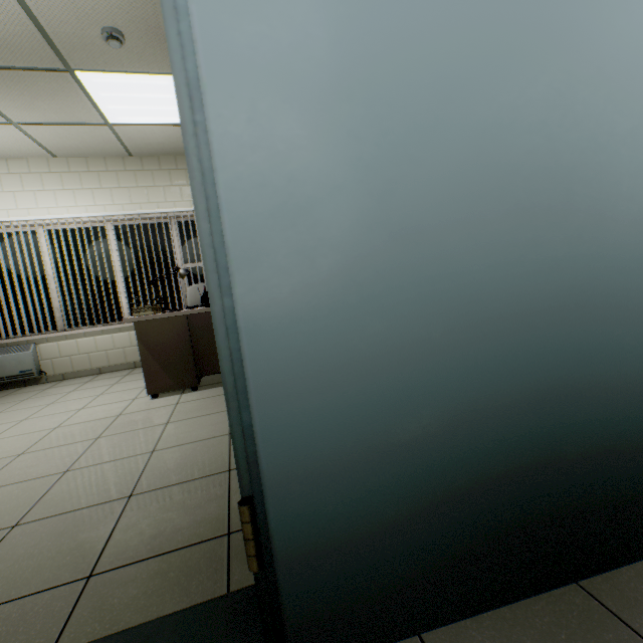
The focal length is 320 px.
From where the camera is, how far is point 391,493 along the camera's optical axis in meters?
0.79

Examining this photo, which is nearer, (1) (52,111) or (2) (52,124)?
(1) (52,111)

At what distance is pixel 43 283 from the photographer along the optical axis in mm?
4980

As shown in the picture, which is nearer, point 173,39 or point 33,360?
point 173,39

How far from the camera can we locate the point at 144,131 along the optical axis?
431cm

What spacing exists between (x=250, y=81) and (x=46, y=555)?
74.0 inches

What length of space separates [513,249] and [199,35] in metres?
0.82

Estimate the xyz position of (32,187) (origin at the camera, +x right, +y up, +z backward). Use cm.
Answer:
(-423, 196, -471)

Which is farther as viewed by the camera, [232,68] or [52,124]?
[52,124]

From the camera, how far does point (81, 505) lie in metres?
1.64

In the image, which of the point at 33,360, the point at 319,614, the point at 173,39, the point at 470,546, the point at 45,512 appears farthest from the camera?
the point at 33,360

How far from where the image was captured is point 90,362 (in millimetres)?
5074

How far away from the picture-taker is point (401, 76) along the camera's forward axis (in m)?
0.70

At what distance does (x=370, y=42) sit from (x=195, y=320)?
10.4 feet

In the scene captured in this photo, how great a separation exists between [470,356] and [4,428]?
4.11m

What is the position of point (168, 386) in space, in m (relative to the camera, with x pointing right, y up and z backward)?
(-1.61, -0.68, -3.38)

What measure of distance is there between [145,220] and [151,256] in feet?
1.92

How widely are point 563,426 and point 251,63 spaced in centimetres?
114

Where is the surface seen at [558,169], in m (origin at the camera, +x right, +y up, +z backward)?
(0.58, 0.38, -0.79)

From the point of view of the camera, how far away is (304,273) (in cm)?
70

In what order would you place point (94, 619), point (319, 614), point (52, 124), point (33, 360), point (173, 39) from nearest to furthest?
point (173, 39) < point (319, 614) < point (94, 619) < point (52, 124) < point (33, 360)

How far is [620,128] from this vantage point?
815mm

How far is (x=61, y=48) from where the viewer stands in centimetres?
283
